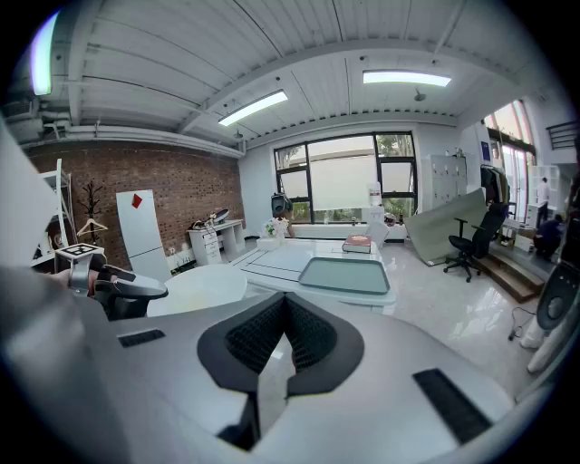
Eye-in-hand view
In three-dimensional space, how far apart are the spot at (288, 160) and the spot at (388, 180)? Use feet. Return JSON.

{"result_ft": 8.6}

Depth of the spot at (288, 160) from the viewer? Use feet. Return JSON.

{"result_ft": 11.7}

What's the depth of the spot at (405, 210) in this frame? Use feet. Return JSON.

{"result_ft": 8.8}

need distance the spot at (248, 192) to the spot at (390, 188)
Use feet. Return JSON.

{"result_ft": 12.6}

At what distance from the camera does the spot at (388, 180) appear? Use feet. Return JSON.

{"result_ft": 8.8}

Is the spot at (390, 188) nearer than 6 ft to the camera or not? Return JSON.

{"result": false}

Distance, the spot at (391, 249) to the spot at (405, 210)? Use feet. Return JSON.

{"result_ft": 3.7}

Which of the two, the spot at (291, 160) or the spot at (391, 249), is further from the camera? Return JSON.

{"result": "spot at (291, 160)"}

